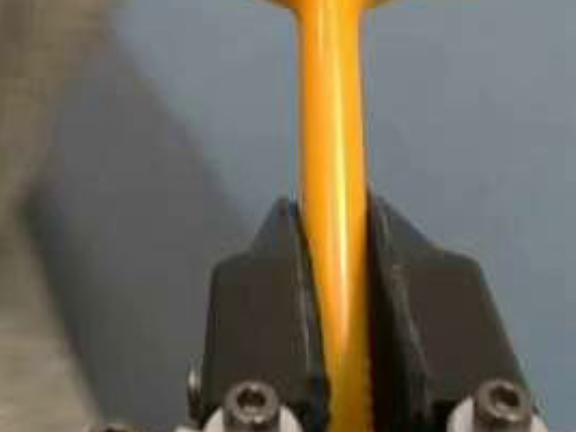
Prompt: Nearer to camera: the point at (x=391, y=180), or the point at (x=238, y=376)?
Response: The point at (x=238, y=376).

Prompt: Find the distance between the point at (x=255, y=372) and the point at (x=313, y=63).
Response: 5.1 centimeters.

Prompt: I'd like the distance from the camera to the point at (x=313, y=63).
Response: 12.9 centimeters.

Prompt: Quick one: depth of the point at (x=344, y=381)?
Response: 11.4 centimeters.

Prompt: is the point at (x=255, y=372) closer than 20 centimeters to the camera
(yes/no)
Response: Yes.

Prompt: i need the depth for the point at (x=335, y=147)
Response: 12.5 centimeters.

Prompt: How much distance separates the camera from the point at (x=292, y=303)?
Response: 10.5 centimeters.

